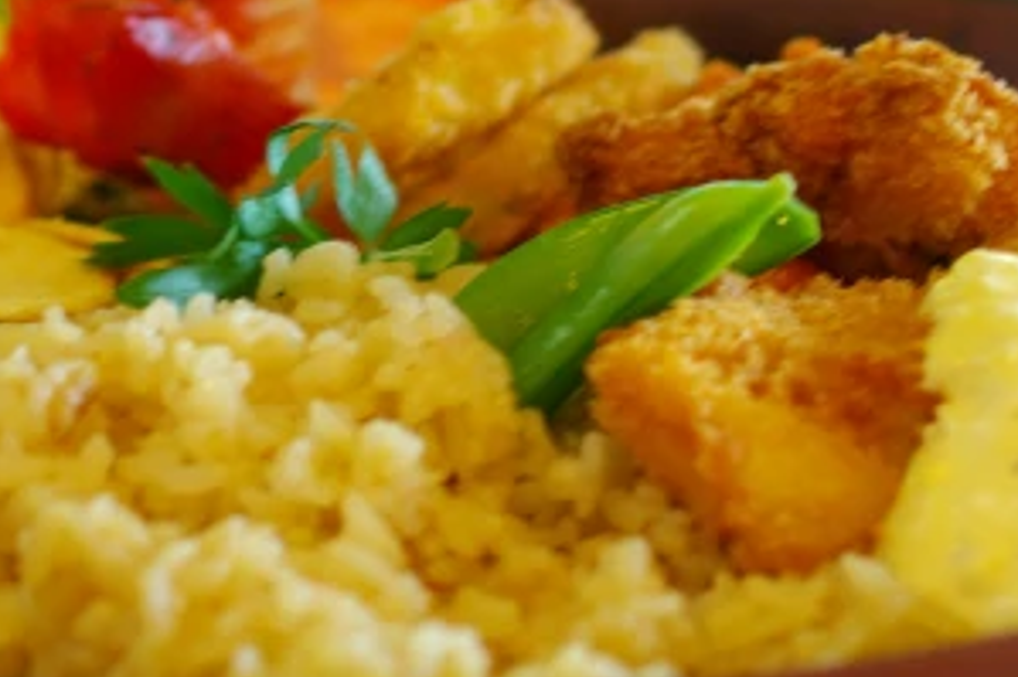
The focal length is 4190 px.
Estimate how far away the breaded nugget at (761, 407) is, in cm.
36.3
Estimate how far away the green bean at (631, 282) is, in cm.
38.9
